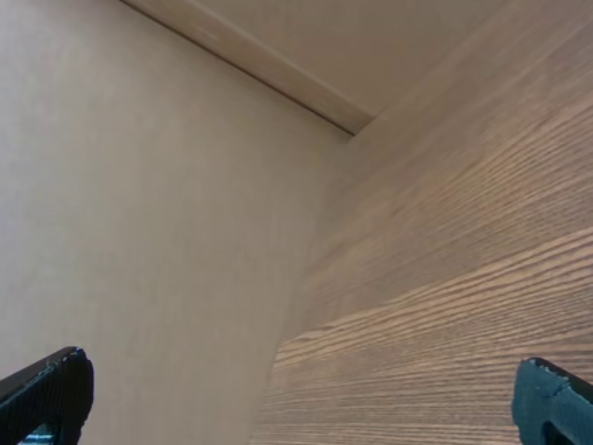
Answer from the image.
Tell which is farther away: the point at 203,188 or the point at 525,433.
My answer is the point at 203,188.
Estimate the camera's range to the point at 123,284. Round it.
Its depth is about 0.54 m.
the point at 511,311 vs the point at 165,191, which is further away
I'd go with the point at 165,191.
